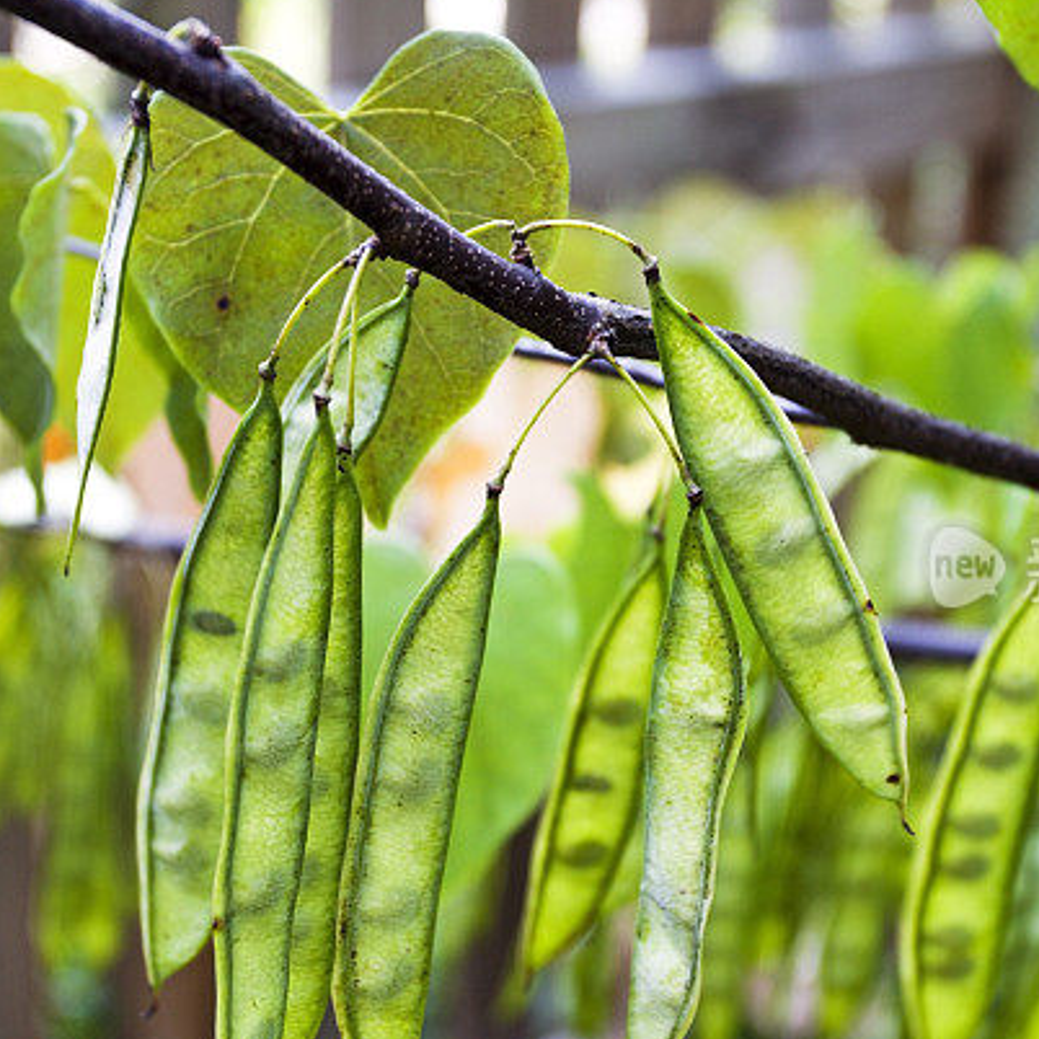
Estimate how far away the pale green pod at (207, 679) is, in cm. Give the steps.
Edge pixels: (261, 373), (161, 989)
Physical size ≈ 11.6 cm
Size in pixels = √((261 - 161)² + (989 - 373)²) = 624 px
Focal length ≈ 1640 px
Distance = focal length · physical size / size in pixels = 1640 · 11.6 / 624 = 30.5 cm
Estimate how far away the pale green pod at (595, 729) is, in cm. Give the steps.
Edge pixels: (660, 537), (542, 970)
Physical size ≈ 10.3 cm
Size in pixels = √((660 - 542)² + (970 - 537)²) = 449 px
Distance = focal length · physical size / size in pixels = 1640 · 10.3 / 449 = 37.6 cm
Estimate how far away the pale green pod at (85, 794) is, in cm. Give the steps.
Edge pixels: (108, 617), (85, 969)
Physical size ≈ 15.5 cm
Size in pixels = √((108 - 85)² + (969 - 617)²) = 353 px
Distance = focal length · physical size / size in pixels = 1640 · 15.5 / 353 = 72.0 cm
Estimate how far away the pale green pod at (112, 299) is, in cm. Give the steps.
Edge pixels: (144, 89), (65, 568)
Physical size ≈ 8.5 cm
Size in pixels = √((144 - 65)² + (568 - 89)²) = 485 px
Distance = focal length · physical size / size in pixels = 1640 · 8.5 / 485 = 28.7 cm
